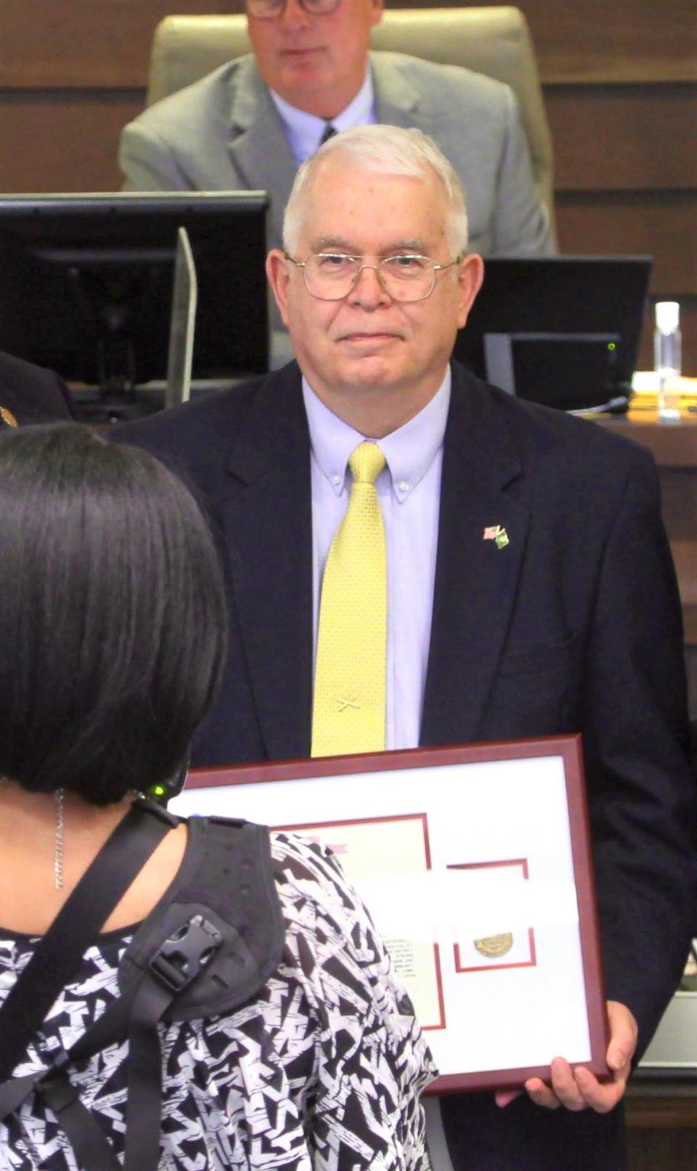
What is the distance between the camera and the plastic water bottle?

I'd estimate 10.3 ft.

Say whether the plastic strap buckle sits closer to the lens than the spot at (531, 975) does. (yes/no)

Yes.

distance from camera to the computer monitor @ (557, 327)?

The computer monitor @ (557, 327) sits about 9.6 ft away.

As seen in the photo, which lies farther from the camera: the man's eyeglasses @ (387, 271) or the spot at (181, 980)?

The man's eyeglasses @ (387, 271) is further away.

